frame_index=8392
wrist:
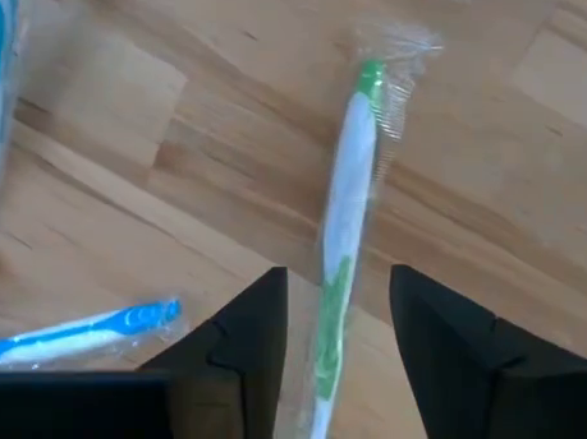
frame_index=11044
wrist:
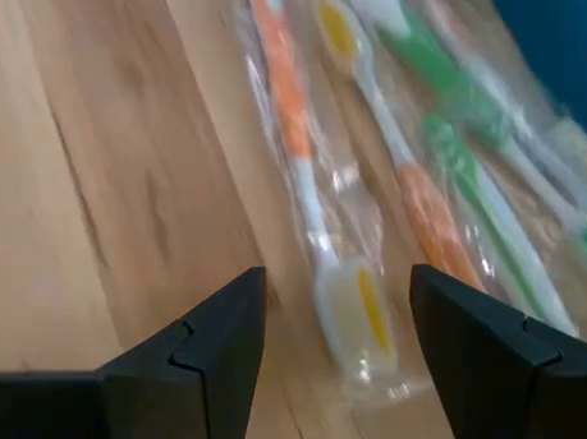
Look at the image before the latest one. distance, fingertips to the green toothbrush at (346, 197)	1.2 in
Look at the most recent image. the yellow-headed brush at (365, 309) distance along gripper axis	0.2 in
